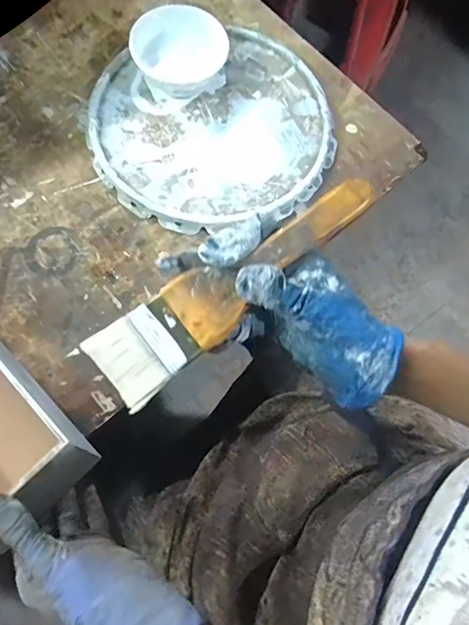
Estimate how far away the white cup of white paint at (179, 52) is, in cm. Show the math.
Opposite edges: (128, 47), (229, 47)
Real span across the view ≈ 12.5 cm
Span in pixels = 229 − 128 = 101 px
Focal length ≈ 430 px
Depth = focal length × real span ÷ span in pixels = 430 × 12.5 ÷ 101 = 53.2 cm
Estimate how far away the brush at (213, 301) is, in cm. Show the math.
Opposite edges: (107, 379), (360, 179)
Real span across the view ≈ 21.4 cm
Span in pixels = √((360 − 107)² + (379 − 179)²) = 323 px
Depth = focal length × real span ÷ span in pixels = 430 × 21.4 ÷ 323 = 28.5 cm
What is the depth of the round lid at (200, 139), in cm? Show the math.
Opposite edges: (85, 139), (336, 139)
Real span across the view ≈ 30.9 cm
Span in pixels = 336 − 85 = 251 px
Depth = focal length × real span ÷ span in pixels = 430 × 30.9 ÷ 251 = 52.9 cm
